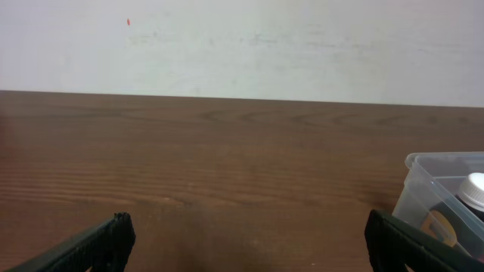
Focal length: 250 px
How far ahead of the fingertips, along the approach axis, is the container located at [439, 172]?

Still 163 millimeters.

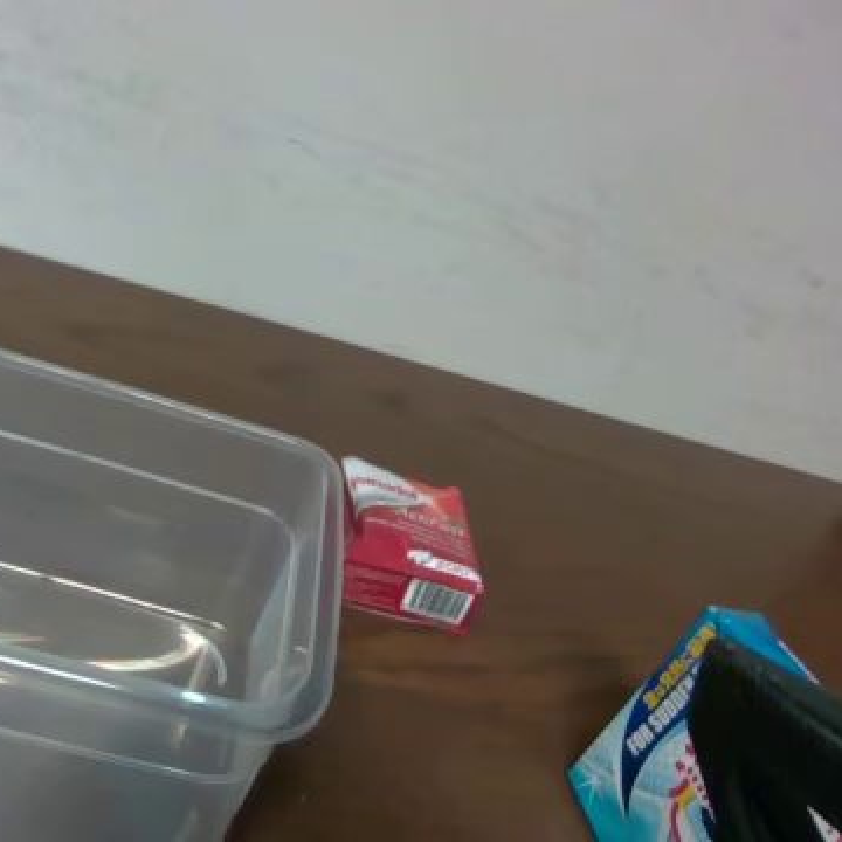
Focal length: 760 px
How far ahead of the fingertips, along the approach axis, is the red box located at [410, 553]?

Still 229 millimeters.

